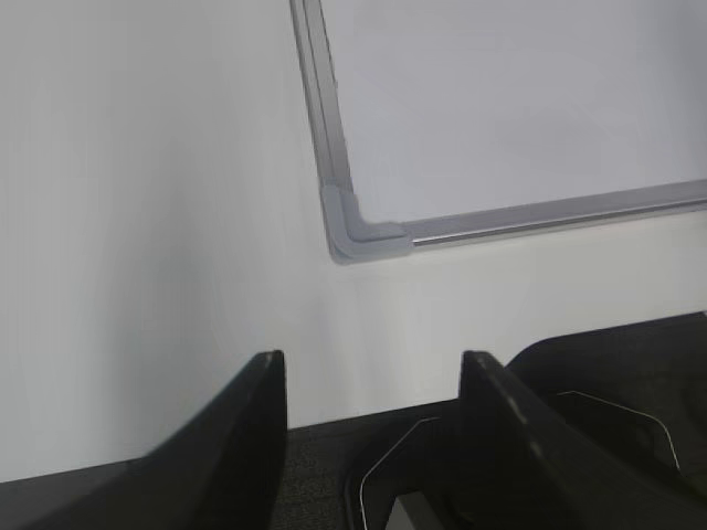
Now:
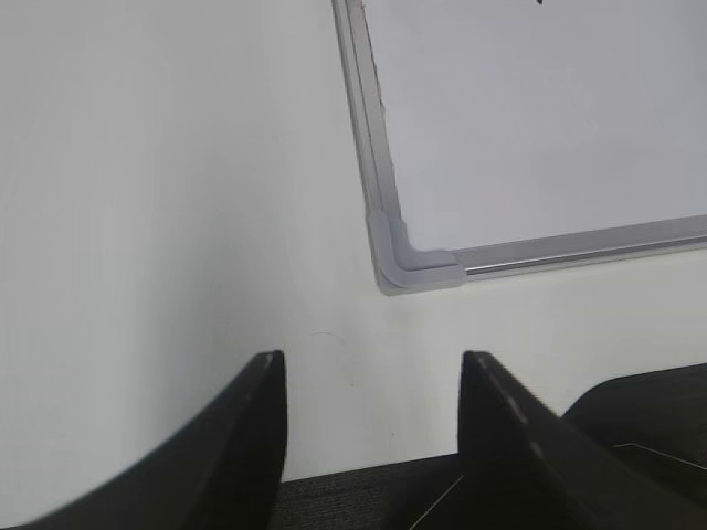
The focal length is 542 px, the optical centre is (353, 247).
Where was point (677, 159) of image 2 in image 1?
[612, 135]
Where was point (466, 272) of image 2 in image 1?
[414, 243]
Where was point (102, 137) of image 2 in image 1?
[49, 107]
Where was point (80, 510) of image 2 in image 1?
on the gripper
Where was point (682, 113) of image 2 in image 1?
[618, 90]
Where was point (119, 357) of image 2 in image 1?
[77, 328]
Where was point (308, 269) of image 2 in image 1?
[263, 242]
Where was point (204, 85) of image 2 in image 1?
[154, 54]
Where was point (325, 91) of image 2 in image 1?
[278, 62]
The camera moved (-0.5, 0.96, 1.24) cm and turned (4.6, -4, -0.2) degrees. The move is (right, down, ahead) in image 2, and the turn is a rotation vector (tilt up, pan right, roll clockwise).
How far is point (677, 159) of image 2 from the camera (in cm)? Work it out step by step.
In image 1: (612, 135)
Lens distortion: small
Without the rotation = (612, 135) rotated by (-4.6, 4, 0.2) degrees = (657, 177)
Shift in x = 657 - 677 = -20 px
Pixels from centre = 657 - 353 = 304 px
Depth = (focal length * move right - pixels from centre * move ahead) / shift = (542 * (-0.5) - 304 * 1.24) / (-20) = (-271 - 376.96) / (-20) = -647.96 / (-20) = 32.4 cm
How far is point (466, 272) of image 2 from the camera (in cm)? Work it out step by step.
In image 1: (414, 243)
Lens distortion: small
Without the rotation = (414, 243) rotated by (-4.6, 4, 0.2) degrees = (453, 287)
Shift in y = 287 - 272 = 15 px
Pixels from centre = 287 - 247 = 40 px
Depth = (focal length * move down - pixels from centre * move ahead) / shift = (542 * 0.96 - 40 * 1.24) / 15 = (520.32 - 49.6) / 15 = 470.72 / 15 = 31.4 cm
